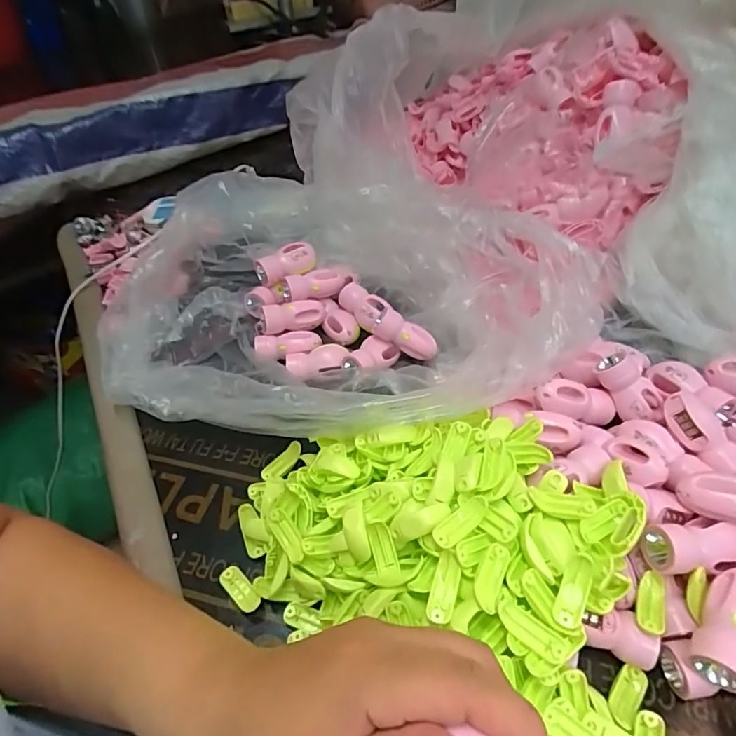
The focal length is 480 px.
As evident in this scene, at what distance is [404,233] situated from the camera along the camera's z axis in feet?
1.611

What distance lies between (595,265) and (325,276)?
263 mm

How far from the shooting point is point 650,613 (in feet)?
0.971

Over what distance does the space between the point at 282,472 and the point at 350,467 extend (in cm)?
7.8

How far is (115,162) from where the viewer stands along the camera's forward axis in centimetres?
75.1

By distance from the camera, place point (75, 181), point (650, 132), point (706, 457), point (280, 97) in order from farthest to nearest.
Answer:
1. point (280, 97)
2. point (75, 181)
3. point (650, 132)
4. point (706, 457)

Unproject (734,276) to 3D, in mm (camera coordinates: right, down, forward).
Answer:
(329, -82, 427)

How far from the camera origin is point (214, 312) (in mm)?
504

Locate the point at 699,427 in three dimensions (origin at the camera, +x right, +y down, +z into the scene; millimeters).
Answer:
(244, 44, 352)

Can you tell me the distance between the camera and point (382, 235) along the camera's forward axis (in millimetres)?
506

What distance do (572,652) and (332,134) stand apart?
514mm

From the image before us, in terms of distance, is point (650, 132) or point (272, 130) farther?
point (272, 130)

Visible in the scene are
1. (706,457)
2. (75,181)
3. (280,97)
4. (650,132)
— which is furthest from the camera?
(280,97)

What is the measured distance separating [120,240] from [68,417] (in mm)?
550

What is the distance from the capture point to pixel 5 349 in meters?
1.103

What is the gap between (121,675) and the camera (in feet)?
0.745

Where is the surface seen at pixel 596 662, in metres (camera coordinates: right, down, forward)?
(0.148, 0.192, 0.310)

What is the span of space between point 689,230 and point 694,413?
18.0cm

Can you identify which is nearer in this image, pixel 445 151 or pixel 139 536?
pixel 139 536

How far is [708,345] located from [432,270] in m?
0.262

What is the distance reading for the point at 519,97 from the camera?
1.863 feet

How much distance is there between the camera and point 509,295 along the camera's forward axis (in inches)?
16.91

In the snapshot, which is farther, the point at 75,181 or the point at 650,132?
the point at 75,181
